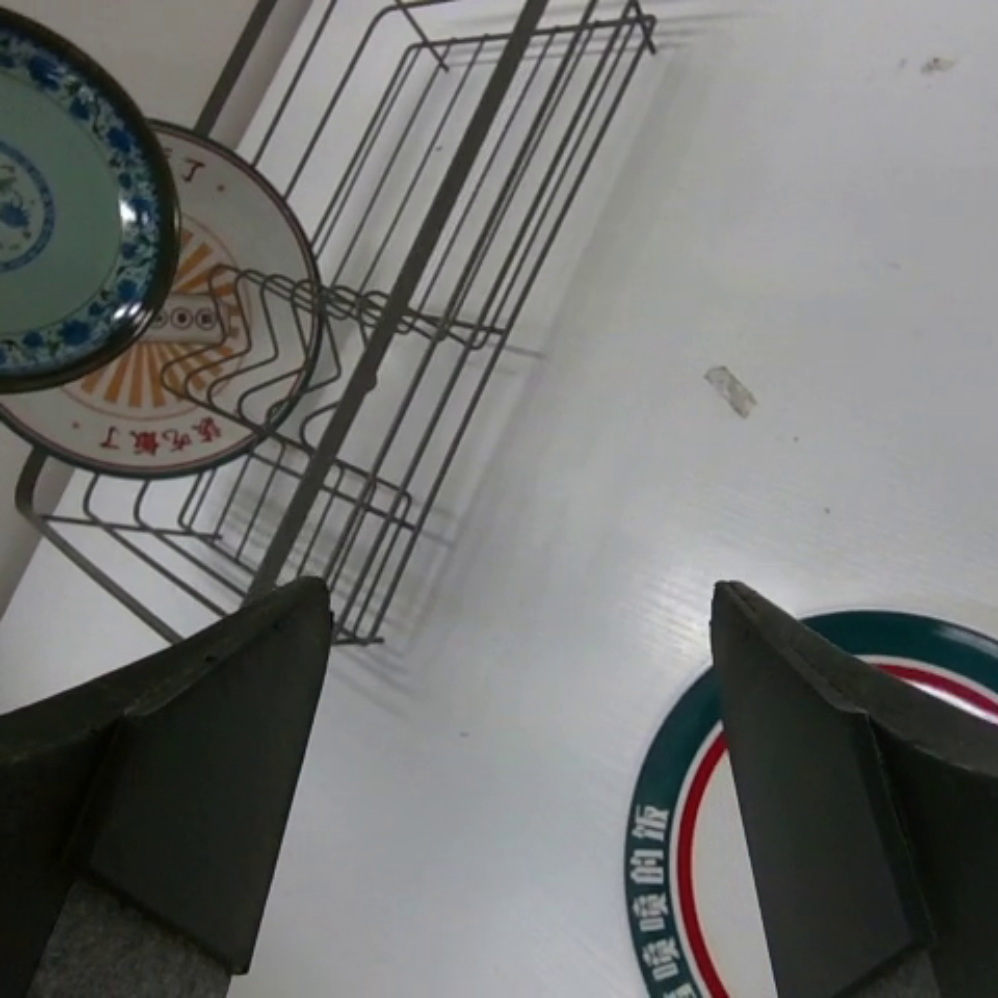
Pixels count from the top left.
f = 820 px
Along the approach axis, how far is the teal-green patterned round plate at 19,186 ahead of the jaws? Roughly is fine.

About 23 cm, forward only.

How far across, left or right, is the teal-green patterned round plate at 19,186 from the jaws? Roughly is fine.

Should be 21 cm left.

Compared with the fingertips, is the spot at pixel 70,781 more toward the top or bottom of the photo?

The spot at pixel 70,781 is closer to the bottom edge than the fingertips.

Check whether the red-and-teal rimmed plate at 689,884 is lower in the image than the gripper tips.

Yes.

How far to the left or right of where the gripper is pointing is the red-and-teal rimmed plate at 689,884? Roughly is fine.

My estimate is 6 cm right.

